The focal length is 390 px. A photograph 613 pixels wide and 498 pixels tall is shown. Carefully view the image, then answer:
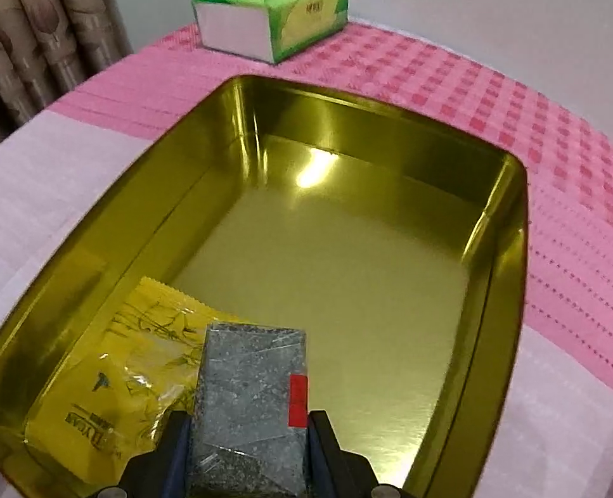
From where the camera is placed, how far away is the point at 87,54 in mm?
644

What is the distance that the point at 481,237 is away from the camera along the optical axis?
0.21 meters

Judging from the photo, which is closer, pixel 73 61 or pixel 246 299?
pixel 246 299

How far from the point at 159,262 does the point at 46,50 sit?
2.270ft

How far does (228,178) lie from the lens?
0.23 metres

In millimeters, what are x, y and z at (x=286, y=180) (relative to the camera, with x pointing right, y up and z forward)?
(-11, 40, 228)

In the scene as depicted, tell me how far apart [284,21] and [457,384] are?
1.011ft

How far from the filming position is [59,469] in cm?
11.9

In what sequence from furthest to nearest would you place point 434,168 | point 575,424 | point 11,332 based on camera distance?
point 434,168 → point 575,424 → point 11,332

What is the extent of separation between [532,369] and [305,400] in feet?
0.42

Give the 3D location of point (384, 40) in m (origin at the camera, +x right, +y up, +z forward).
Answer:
(0.090, 0.229, 0.376)

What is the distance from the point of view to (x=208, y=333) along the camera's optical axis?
12.5 cm

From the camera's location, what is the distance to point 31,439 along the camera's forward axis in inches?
4.85

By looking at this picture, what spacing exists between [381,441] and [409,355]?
41mm

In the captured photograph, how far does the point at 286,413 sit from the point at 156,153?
13.8cm

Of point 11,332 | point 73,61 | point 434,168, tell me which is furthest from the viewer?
point 73,61

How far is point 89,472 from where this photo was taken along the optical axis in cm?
11.7

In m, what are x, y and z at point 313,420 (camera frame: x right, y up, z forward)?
(0.003, -0.049, 0.106)

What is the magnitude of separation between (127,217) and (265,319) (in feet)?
0.27

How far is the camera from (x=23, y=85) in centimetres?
55.9

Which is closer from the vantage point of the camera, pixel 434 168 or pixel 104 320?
pixel 104 320

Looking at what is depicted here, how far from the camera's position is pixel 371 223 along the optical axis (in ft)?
0.69

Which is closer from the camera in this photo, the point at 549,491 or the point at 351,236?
the point at 549,491
